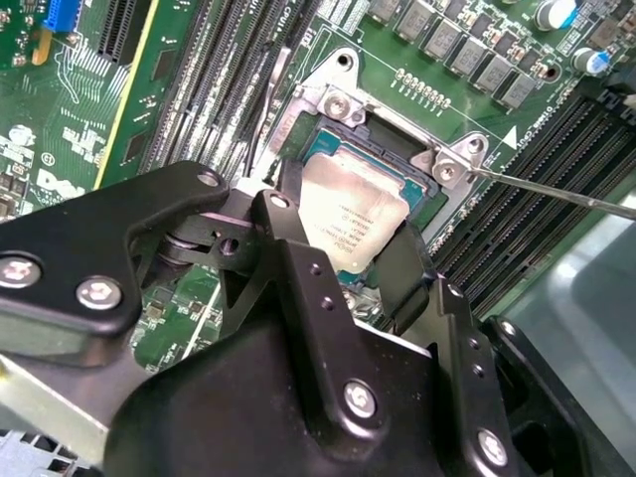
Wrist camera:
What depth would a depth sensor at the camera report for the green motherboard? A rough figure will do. around 0.11 m
